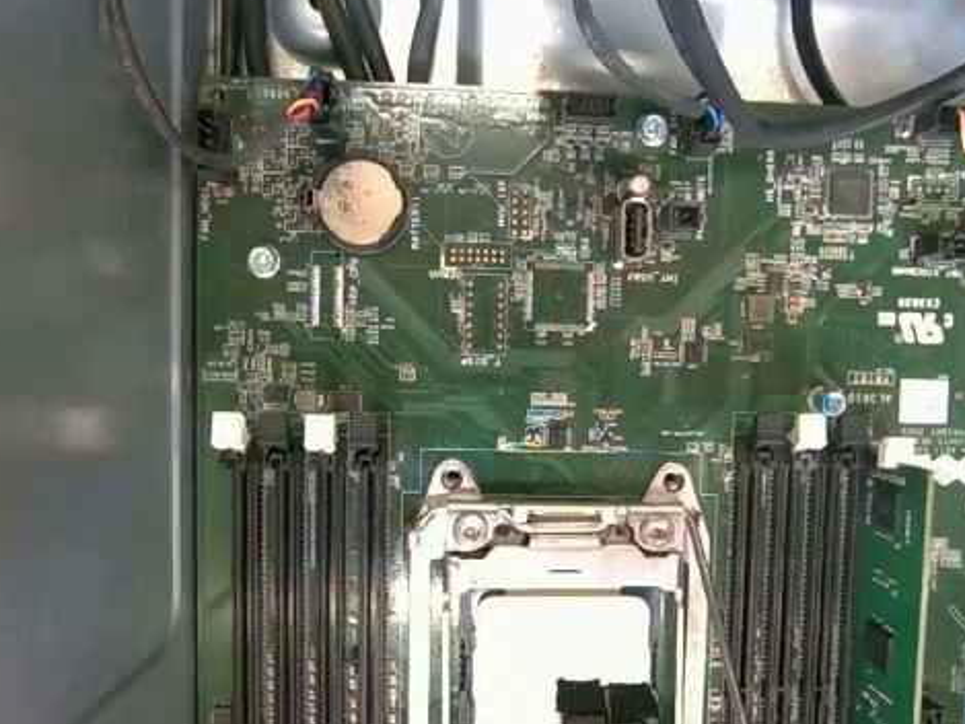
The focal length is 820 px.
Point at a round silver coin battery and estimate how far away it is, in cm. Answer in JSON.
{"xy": [359, 206], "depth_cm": 19.5}
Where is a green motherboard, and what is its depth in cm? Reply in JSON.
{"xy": [519, 315], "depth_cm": 20.6}
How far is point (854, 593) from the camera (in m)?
0.213
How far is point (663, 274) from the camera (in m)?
0.209
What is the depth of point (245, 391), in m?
0.202
